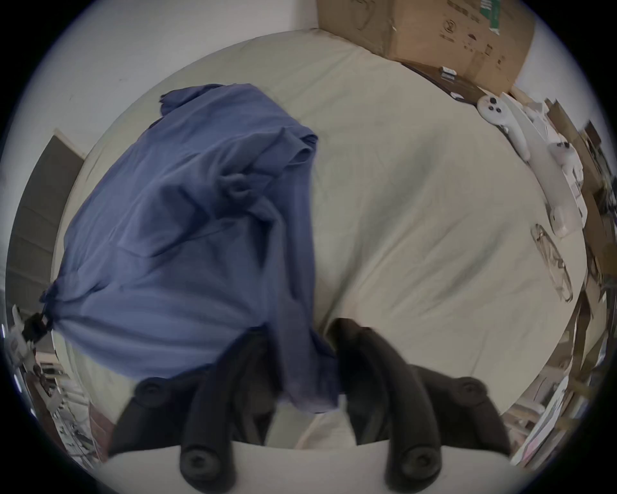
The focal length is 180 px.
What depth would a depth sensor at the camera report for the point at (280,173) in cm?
18.2cm.
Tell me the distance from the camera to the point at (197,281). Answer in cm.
16.4cm.
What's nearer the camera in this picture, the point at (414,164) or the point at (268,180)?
The point at (414,164).
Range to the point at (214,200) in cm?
16.8cm.
